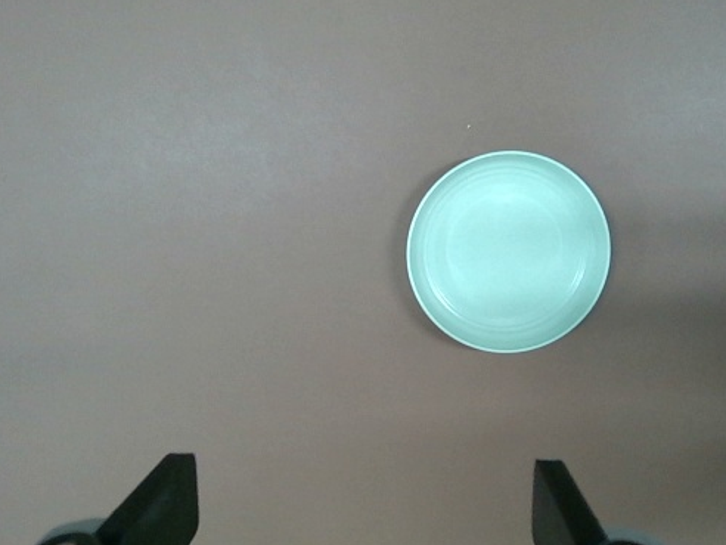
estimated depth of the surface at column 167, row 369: 58 cm.
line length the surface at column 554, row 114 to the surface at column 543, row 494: 45 cm.
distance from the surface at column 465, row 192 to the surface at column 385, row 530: 35 cm.
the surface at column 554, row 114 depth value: 51 cm.
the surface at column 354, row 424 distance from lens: 57 cm.
